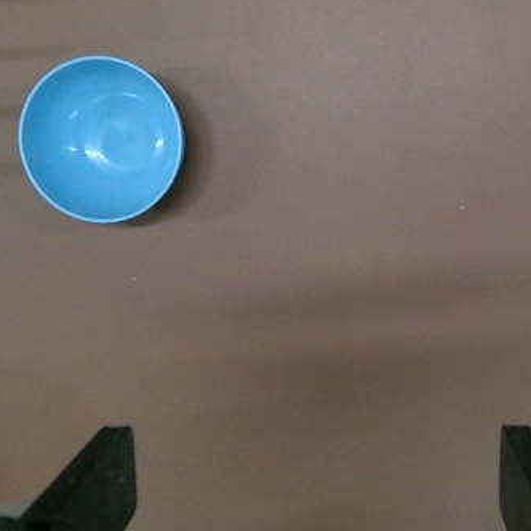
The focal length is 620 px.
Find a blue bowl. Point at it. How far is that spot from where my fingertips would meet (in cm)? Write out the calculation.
Where the fingertips would meet: at (319, 439), depth ~ 16.4 cm
Blue bowl: at (103, 143), depth ~ 54.0 cm
Forward = object depth - fingertip depth = 54.0 - 16.4 = 37.6 cm
Right of the fingertips ~ -21.3 cm
Down from the fingertips ~ -11.7 cm
Distance = sqrt(forward**2 + right**2 + down**2) = sqrt(37.6**2 + (-21.3)**2 + (-11.7)**2) = 44.8 cm
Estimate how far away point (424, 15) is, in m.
0.534
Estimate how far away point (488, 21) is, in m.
0.532
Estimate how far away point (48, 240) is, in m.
0.561
